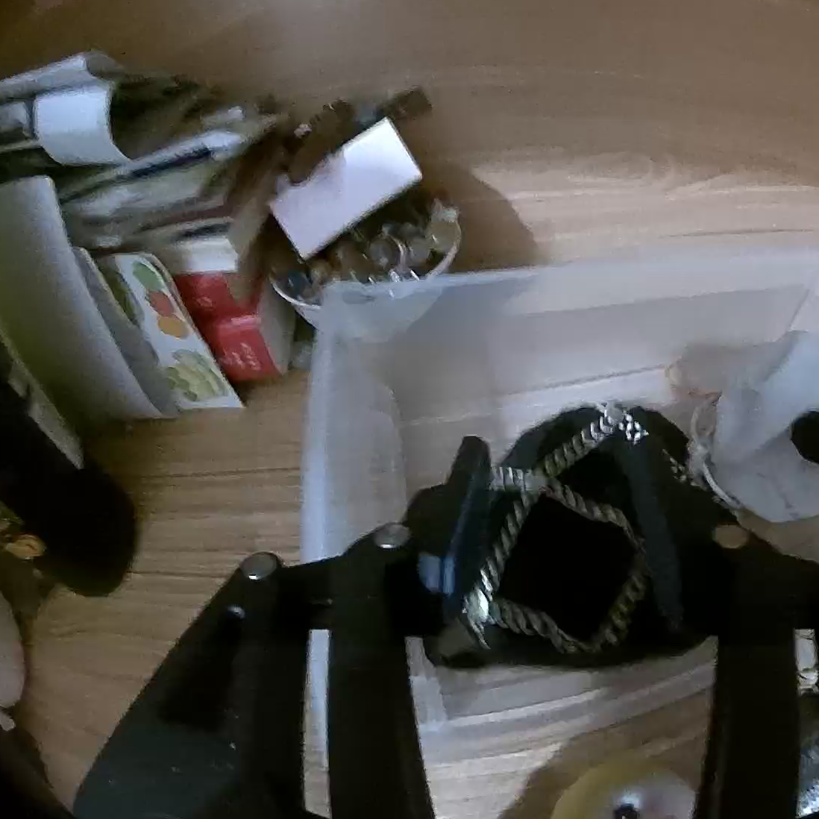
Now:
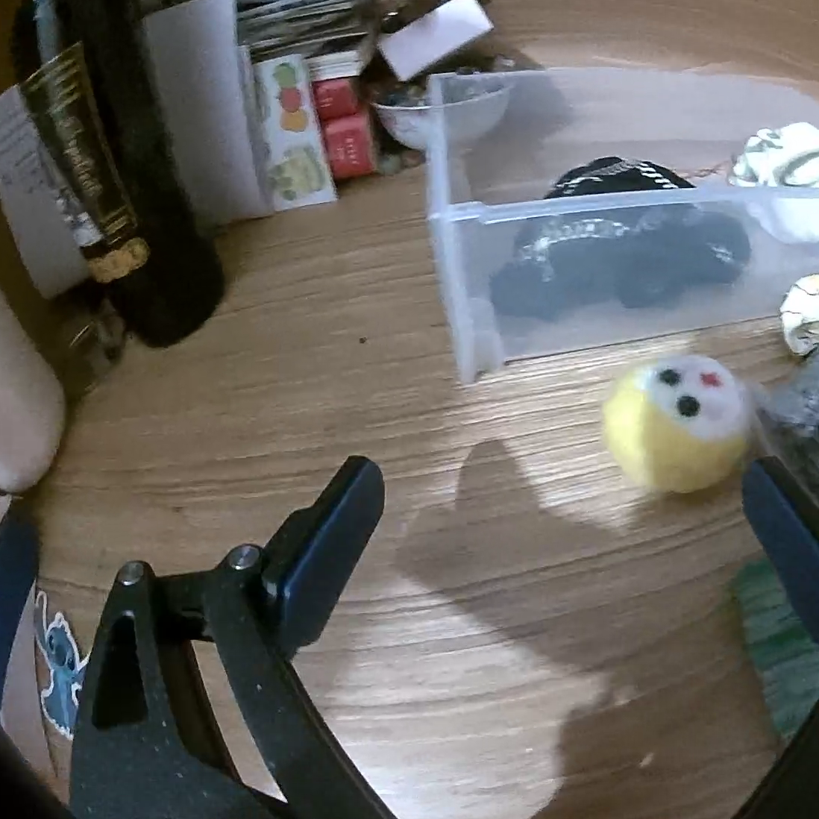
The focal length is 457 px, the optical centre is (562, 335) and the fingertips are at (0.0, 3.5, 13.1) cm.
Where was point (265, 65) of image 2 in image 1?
[121, 260]
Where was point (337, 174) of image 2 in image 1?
[238, 381]
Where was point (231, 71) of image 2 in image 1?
[74, 273]
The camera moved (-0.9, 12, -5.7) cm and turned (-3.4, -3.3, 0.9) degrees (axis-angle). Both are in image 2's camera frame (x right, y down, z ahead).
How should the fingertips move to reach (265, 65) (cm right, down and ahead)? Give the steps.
Match in image 1: (121, 260)
Lens distortion: too large to triangulate
Depth by eye ≈ 18.7 cm
Right of the camera ≈ -17.1 cm
Down from the camera ≈ -15.5 cm
Offset = (right, down, depth) - fingertips = (-17.1, -15.5, 18.7) - (0.0, 3.5, 13.1) = (-17.1, -19.0, 5.6) cm
Between the fingers? no
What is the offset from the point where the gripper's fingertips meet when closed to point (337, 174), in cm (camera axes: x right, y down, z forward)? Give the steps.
Match in image 1: (238, 381)
Lens distortion: too large to triangulate
Depth by eye ≈ 26.4 cm
Right of the camera ≈ -14.9 cm
Down from the camera ≈ -10.7 cm
Offset = (right, down, depth) - fingertips = (-14.9, -10.7, 26.4) - (0.0, 3.5, 13.1) = (-14.9, -14.2, 13.3) cm
Between the fingers? no
